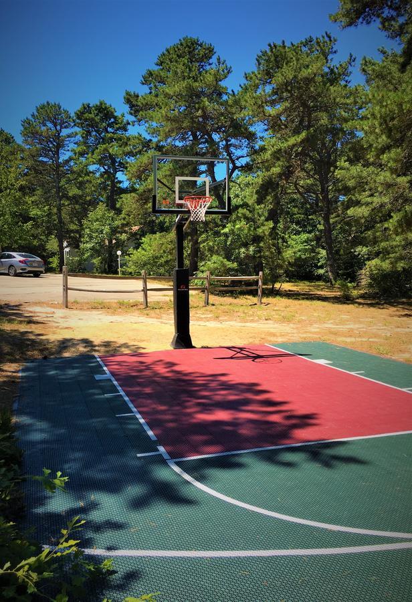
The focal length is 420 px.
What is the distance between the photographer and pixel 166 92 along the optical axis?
17.9 meters

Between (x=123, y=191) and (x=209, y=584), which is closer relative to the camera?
(x=209, y=584)

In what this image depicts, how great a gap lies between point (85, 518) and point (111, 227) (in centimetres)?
2917

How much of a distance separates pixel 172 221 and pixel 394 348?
1699 cm

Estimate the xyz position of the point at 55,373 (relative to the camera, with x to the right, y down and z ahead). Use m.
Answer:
(-2.43, 1.18, 6.73)

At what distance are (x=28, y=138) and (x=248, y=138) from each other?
76.5 feet

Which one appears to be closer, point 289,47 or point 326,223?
point 289,47

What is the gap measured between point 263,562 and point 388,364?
19.5ft

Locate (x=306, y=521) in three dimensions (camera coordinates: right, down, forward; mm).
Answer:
(706, 1545, 2916)

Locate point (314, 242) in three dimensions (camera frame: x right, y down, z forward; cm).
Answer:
(773, -416, 2956)

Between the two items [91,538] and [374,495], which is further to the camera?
[374,495]

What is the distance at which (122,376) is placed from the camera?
21.7 feet

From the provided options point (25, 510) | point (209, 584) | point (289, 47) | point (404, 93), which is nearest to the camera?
point (209, 584)

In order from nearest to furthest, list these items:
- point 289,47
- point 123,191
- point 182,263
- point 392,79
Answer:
point 182,263, point 392,79, point 289,47, point 123,191

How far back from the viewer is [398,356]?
8.36 metres

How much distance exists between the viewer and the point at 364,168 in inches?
555

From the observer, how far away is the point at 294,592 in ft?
7.43

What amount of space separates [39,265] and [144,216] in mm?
6867

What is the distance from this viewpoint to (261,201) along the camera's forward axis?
19.2 m

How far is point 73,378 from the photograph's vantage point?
21.1 ft

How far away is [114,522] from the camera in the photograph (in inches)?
112

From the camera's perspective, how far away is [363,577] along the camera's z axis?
7.79ft

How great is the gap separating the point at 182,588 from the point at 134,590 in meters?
0.26
